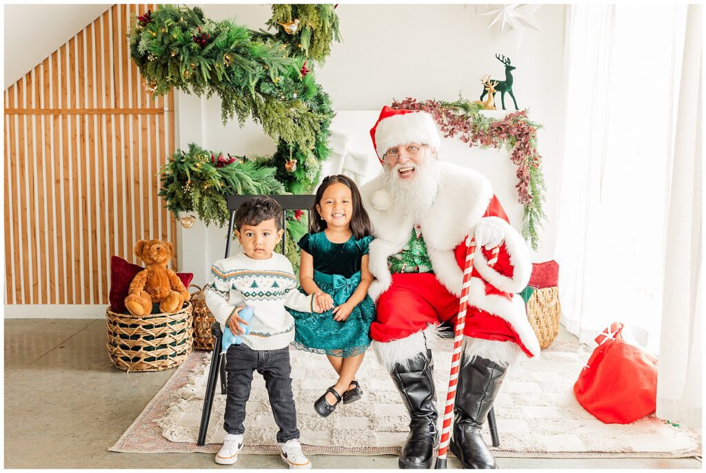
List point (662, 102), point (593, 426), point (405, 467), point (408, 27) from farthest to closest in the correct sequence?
point (408, 27)
point (662, 102)
point (593, 426)
point (405, 467)

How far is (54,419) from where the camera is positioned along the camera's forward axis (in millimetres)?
2445

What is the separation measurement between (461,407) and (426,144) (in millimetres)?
986

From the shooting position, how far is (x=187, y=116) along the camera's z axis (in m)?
4.19

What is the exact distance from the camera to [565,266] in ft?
13.1

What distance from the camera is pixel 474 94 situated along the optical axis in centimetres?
421

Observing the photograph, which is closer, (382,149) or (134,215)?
(382,149)

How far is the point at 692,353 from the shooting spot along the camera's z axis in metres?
2.01

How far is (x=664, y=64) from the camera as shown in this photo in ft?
9.45

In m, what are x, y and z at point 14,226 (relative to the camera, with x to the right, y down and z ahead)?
(-2.52, -0.07, 4.39)

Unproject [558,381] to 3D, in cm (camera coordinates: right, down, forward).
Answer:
(101, 72, 292)

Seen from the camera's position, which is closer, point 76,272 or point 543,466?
point 543,466

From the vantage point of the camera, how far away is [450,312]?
2197mm

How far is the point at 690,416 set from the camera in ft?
6.63

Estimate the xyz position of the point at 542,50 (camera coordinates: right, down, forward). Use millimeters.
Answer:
(1341, -1319, 4188)

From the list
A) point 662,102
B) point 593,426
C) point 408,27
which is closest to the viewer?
point 593,426

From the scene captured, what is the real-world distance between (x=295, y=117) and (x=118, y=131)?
1.71 meters

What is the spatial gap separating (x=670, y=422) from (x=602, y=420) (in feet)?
1.03

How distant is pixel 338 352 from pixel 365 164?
6.98ft

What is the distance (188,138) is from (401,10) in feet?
5.81

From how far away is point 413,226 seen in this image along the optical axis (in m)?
2.29

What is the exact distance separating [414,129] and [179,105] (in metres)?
2.47

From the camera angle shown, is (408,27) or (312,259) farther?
(408,27)
